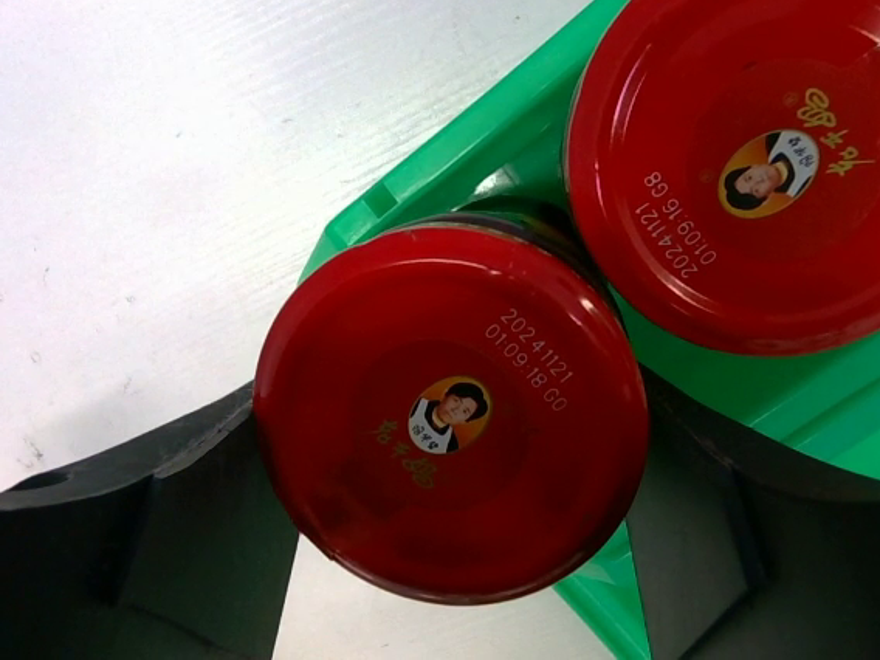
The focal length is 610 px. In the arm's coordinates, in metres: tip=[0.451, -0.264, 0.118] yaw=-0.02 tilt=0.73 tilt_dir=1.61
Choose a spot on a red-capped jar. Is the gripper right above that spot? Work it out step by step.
Red-capped jar: at (450, 428)
Going straight down, the gripper lands at: (467, 366)
Offset right in the picture ≈ 0.002 m
Offset up in the picture ≈ 0.003 m
Picture right, in the arm's axes = (cos(yaw), sin(yaw)) = (cos(-0.02), sin(-0.02)) = (1.000, -0.020)
Picture up, in the arm's axes = (-sin(yaw), cos(yaw)) = (0.020, 1.000)
Move = offset right · picture right + offset up · picture up = 0.002 · (1.000, -0.020) + 0.003 · (0.020, 1.000) = (0.002, 0.003) m
New position = tip + move = (0.451, -0.264) + (0.002, 0.003) = (0.453, -0.261) m
Distance to move = √(0.002² + 0.003²) = 0.004 m
Lined up (within 0.02 m)? 0.004 < 0.02, so yes
